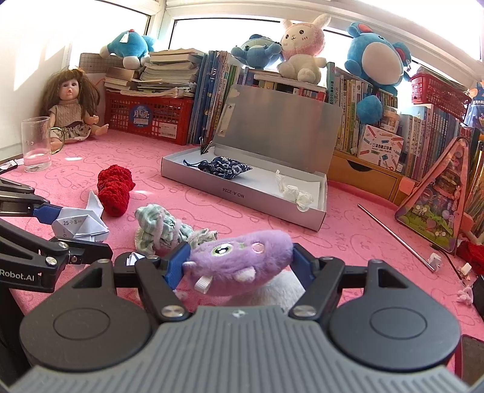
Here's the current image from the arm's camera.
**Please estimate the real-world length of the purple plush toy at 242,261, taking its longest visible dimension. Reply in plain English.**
At its longest, the purple plush toy at 242,261 measures roughly 6.2 centimeters.

